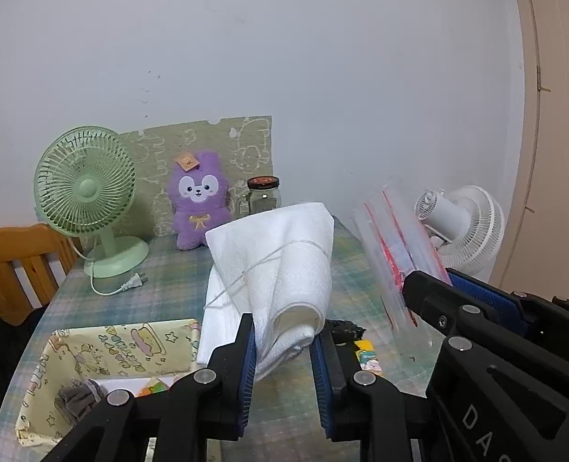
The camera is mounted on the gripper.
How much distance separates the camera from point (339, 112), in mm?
It's roughly 703 mm from the lens.
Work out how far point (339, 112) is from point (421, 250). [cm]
About 65.8 cm.
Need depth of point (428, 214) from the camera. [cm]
Maybe 69.6 cm.
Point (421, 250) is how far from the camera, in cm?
About 13.6 cm from the camera.
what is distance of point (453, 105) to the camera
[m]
The camera is 0.769 m from point (453, 105).
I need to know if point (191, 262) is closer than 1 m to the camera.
yes
